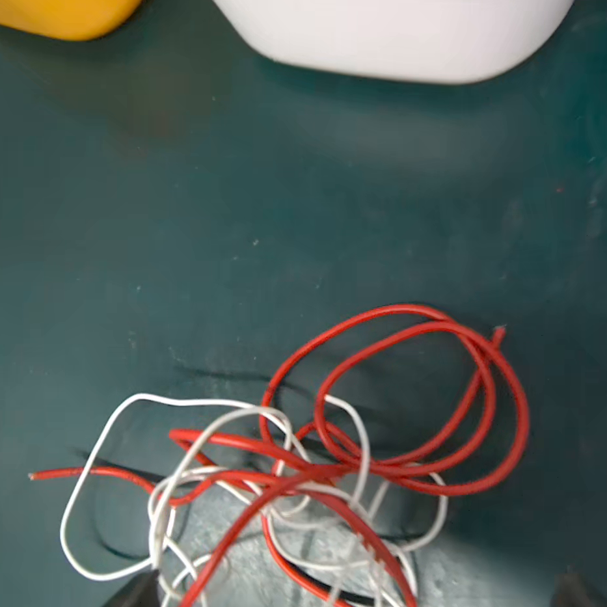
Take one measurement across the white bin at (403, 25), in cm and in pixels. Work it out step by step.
Actual span: about 11.8 cm
Edges: (234, 26), (557, 26)
Apparent span = 557 - 234 = 323 px
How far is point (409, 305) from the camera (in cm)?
17.2
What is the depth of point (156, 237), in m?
0.202
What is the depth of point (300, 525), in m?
0.175
